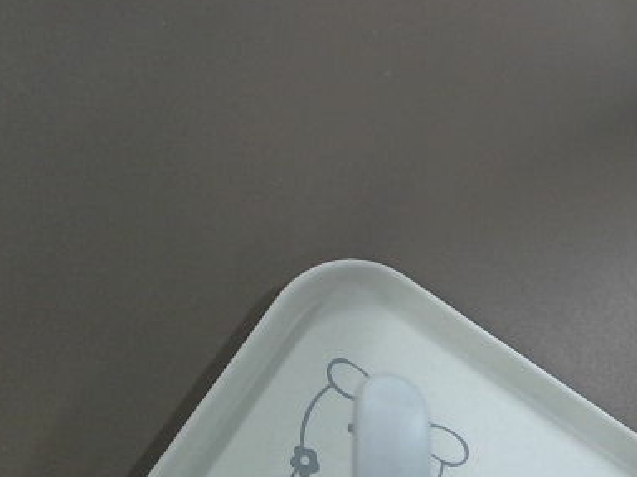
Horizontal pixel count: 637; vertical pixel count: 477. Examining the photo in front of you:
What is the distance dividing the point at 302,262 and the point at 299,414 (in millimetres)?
59

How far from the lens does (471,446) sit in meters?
0.280

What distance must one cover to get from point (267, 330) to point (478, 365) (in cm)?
8.2

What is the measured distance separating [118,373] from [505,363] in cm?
14.1

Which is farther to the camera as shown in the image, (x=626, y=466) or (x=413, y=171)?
(x=413, y=171)

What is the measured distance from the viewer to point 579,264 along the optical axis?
322 millimetres

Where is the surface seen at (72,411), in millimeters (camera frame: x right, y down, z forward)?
(-81, 57, 258)

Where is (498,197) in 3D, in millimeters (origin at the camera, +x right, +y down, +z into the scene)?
(77, -17, 327)

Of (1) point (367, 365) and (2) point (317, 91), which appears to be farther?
(2) point (317, 91)

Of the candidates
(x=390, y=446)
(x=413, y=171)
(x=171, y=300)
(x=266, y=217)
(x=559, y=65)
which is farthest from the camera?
(x=559, y=65)

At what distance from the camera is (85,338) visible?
269 mm

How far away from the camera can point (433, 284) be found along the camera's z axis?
11.99 inches

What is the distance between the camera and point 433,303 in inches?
11.41

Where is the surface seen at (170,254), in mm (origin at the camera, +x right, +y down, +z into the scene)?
(-55, 6, 287)

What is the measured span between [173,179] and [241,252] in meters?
0.039

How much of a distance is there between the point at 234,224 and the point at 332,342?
0.192 ft

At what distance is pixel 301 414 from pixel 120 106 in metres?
0.139

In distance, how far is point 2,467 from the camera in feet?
0.811

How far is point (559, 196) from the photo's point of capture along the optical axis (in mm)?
334

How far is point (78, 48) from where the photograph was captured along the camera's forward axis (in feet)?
1.027

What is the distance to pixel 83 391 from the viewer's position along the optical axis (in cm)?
26.1

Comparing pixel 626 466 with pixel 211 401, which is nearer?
pixel 211 401

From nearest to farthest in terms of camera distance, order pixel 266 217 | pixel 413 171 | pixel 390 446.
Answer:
pixel 390 446, pixel 266 217, pixel 413 171
